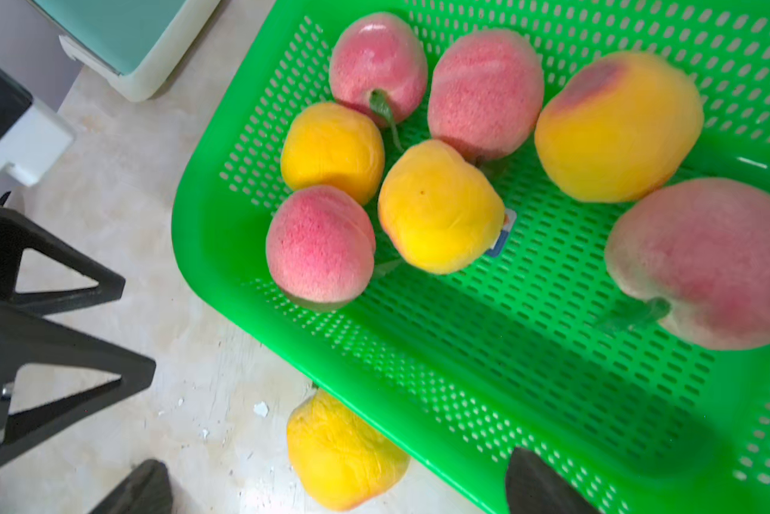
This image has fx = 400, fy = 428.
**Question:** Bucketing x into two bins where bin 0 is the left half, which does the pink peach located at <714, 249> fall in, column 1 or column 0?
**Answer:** Column 1.

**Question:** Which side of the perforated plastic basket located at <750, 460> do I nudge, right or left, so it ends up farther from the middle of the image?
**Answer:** Left.

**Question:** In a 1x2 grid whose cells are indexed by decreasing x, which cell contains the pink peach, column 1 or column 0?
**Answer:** Column 0.

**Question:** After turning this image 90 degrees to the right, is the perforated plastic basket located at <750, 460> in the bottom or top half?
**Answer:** Bottom.

